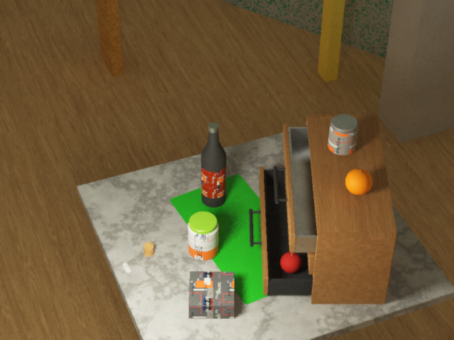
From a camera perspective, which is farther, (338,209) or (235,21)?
(235,21)

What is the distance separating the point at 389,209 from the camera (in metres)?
2.811

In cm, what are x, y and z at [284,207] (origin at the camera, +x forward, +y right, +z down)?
(318.5, 17.8, 11.4)

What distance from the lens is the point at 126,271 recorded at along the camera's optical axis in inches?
118.16

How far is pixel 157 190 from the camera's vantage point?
3260 millimetres

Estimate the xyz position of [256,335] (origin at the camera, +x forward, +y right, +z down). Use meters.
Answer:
(2.841, 0.081, 0.454)

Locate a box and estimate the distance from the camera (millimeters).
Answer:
(211, 295), 2872 millimeters

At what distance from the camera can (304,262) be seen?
3018mm

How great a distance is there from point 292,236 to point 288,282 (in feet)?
0.619

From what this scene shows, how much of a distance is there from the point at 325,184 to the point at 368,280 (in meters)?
0.291

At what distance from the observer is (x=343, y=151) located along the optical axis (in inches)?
116.31

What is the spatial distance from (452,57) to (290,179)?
196.2cm

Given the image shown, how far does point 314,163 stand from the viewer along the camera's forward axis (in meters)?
2.946

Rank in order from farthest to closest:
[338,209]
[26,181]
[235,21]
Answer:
[235,21] → [26,181] → [338,209]

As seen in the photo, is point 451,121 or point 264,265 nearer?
point 264,265

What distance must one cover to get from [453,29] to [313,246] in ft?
6.688

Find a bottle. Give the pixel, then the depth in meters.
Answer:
(213,170), 3.098 meters

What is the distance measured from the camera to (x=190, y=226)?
2.973m

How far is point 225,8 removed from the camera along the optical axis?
567.5cm
